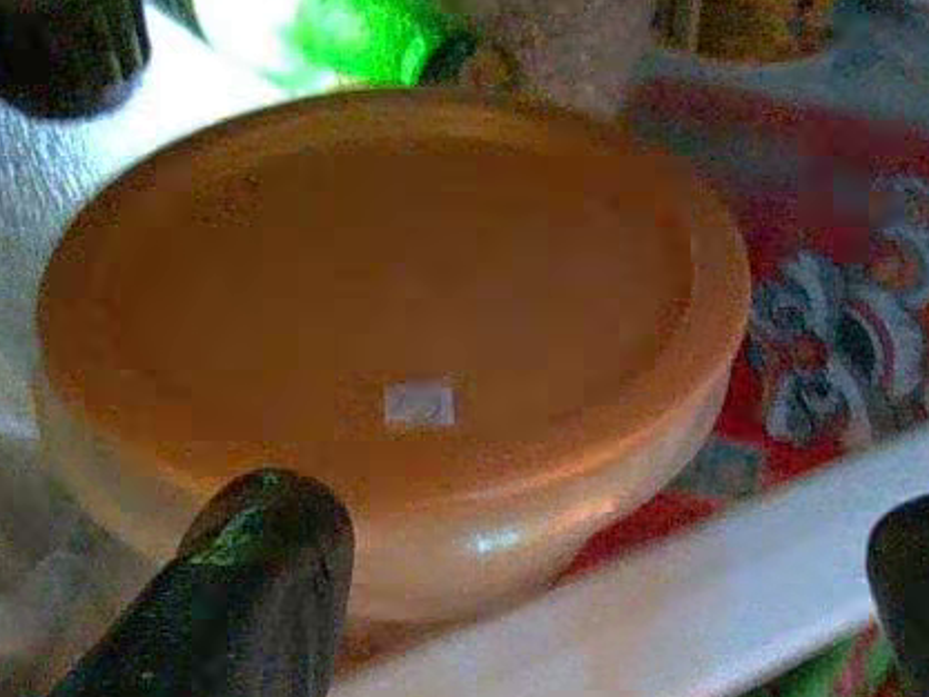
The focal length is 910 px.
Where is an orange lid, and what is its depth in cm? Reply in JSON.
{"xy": [515, 332], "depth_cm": 17.0}
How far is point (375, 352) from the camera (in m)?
0.16
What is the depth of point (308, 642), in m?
0.08
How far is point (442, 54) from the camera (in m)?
0.32
